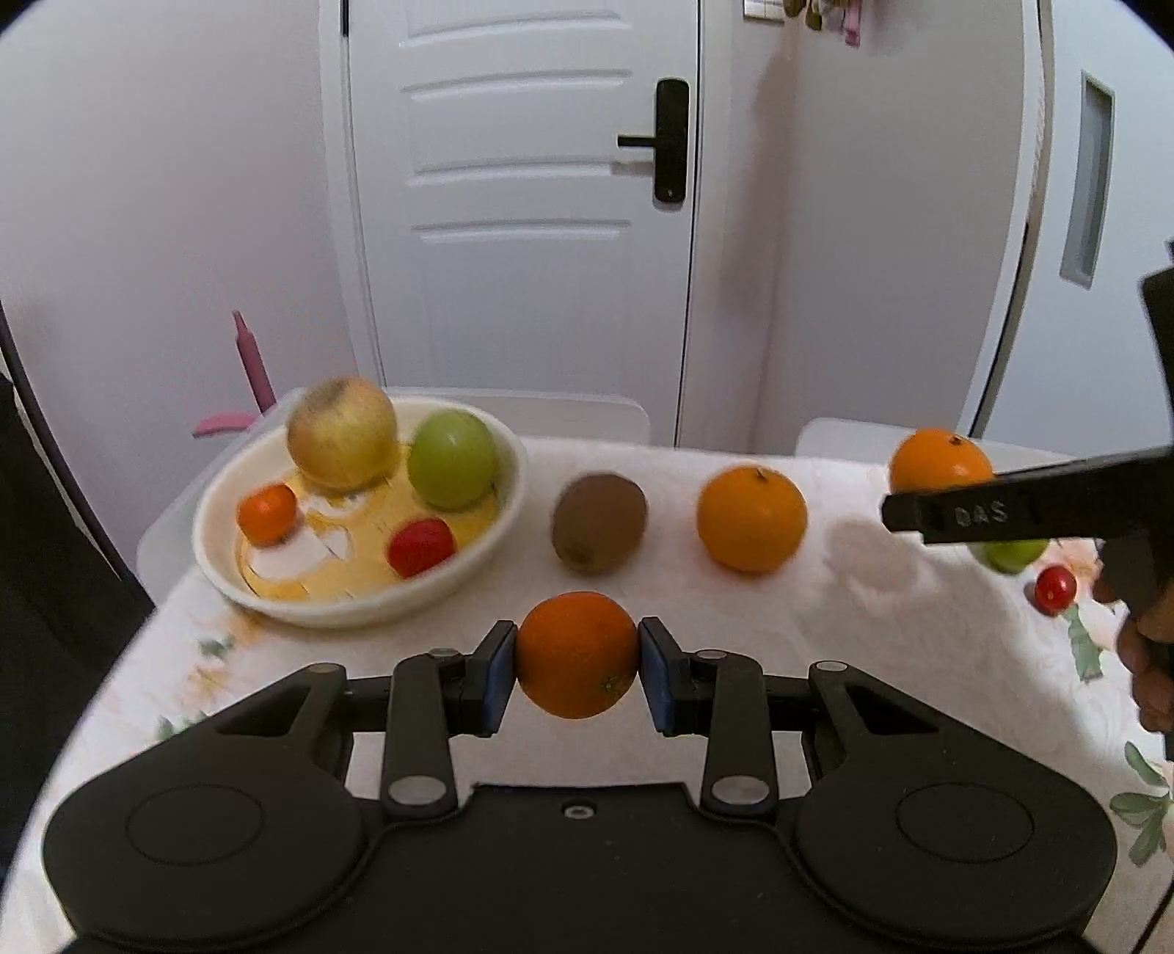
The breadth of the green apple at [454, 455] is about 5.1 centimeters.
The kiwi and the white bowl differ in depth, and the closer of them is the kiwi.
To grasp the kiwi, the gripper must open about 4.8 centimeters.
